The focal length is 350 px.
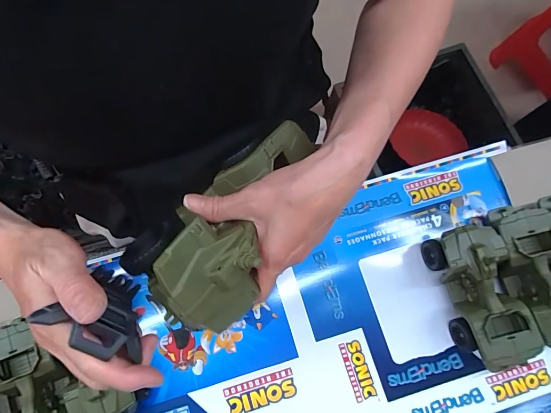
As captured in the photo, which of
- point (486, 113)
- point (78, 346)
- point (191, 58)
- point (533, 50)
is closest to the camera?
point (78, 346)

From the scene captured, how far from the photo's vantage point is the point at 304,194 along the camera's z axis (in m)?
0.23

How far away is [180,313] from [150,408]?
318 mm

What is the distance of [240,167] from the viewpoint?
0.894 ft

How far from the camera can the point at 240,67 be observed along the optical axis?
24.3cm

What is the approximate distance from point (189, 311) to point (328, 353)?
32.1cm

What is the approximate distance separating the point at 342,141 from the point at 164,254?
5.41 inches

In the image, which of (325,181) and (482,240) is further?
(482,240)

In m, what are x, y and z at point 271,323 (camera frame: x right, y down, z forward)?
(-0.007, 0.167, 0.491)

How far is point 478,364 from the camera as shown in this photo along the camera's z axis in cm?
48.6

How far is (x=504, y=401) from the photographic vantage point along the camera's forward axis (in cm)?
47.7

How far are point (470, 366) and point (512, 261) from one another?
0.506 ft

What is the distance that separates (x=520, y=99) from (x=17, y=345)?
5.483 ft

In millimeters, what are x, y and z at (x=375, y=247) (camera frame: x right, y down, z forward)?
(149, 63, 534)

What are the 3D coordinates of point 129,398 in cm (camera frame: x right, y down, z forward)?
(-17.4, 22.9, 39.7)

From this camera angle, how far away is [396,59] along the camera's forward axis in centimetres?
26.7

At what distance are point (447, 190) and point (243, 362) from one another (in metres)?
0.40

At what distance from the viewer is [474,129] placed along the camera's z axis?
1.10 m

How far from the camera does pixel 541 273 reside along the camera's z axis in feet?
1.54

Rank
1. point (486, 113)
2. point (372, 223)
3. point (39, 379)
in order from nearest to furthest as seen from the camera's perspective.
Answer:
1. point (39, 379)
2. point (372, 223)
3. point (486, 113)

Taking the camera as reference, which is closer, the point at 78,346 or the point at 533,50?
the point at 78,346

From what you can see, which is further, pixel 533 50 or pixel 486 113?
pixel 533 50

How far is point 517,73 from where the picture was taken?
4.635 feet
